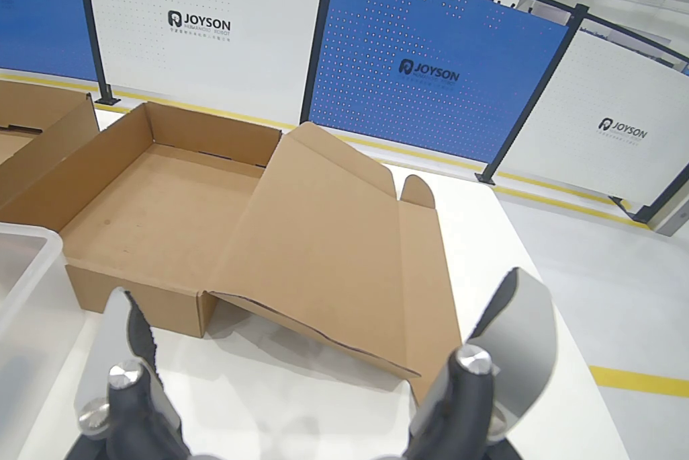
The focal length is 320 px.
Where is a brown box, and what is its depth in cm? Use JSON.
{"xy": [167, 206], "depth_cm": 41.5}
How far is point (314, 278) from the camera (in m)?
0.318
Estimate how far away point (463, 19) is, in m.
1.822
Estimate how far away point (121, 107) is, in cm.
233.0
